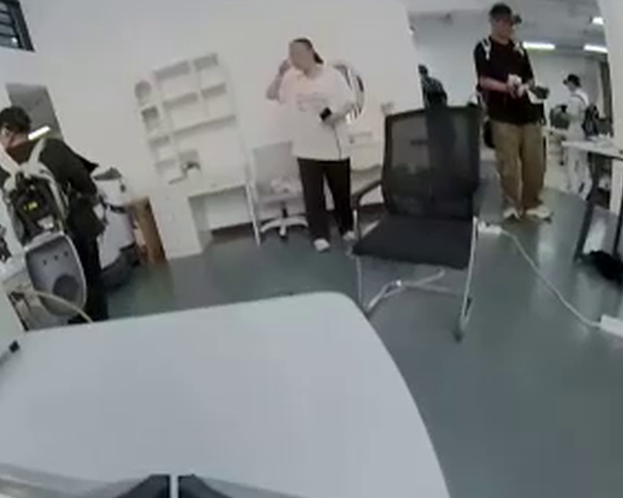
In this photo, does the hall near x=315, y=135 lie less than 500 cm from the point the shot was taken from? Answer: Yes
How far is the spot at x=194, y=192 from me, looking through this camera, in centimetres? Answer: About 312.9 cm
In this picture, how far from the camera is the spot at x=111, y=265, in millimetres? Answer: About 2747 mm
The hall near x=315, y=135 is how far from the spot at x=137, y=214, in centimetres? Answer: About 189.7 cm
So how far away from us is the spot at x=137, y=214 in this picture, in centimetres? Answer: About 310.2 cm
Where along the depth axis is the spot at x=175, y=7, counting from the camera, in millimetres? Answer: About 2982 mm
